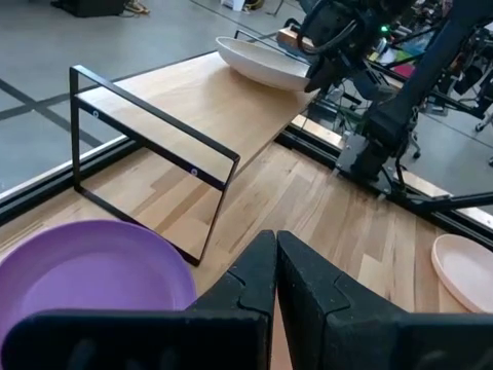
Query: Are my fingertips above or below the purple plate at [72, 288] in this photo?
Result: above
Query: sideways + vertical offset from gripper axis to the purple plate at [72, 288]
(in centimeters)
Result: left: 19.6, down: 16.2
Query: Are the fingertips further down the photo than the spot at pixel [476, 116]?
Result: yes
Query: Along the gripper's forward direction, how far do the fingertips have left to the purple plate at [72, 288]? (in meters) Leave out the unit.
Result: 0.193
